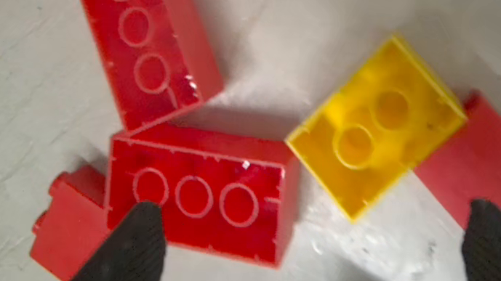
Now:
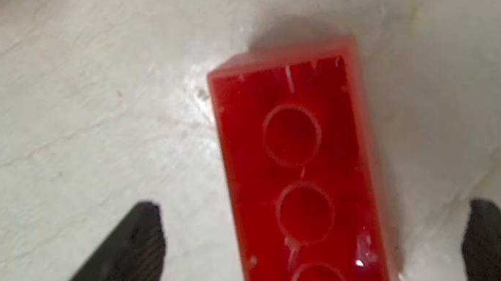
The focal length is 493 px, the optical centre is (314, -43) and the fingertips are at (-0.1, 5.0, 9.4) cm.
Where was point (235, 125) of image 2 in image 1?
out of view
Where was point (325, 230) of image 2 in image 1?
[149, 35]
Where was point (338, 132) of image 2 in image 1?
out of view
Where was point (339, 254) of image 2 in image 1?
[161, 48]
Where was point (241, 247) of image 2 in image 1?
[102, 57]
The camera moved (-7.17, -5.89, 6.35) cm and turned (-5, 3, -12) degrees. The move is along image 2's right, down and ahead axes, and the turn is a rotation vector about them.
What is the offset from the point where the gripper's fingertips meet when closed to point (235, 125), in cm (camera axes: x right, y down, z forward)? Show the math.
Match in image 1: out of view, so can't triangulate
Depth ≈ 11.1 cm
Right of the camera ≈ -1.8 cm
Down from the camera ≈ 3.5 cm
Offset = (right, down, depth) - fingertips = (-1.8, 3.5, 11.1) - (-0.1, 5.0, 9.4) = (-1.7, -1.5, 1.7) cm
Would the fingertips close on that exact spot? no
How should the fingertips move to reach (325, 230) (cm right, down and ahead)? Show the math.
Match in image 1: (149, 35)
Lens distortion: small
With the camera's turn undone = (149, 35) rotated by (5, -3, 12) degrees = (113, -46)
Parallax in y = -46 - 230 = -276 px
Pixels from centre = -46 - (-43) = -3 px
Depth = (focal length × move down - pixels from centre × move ahead) / parallax = (493 × (-5.89) - (-3) × 6.35) / (-276) = (-2903.77 - (-19.05)) / (-276) = -2884.72 / (-276) = 10.5 cm
Right of the camera ≈ 0.2 cm
Down from the camera ≈ 5.5 cm
Offset = (right, down, depth) - fingertips = (0.2, 5.5, 10.5) - (-0.1, 5.0, 9.4) = (0.3, 0.5, 1.1) cm
Would the fingertips close on that exact spot? maybe
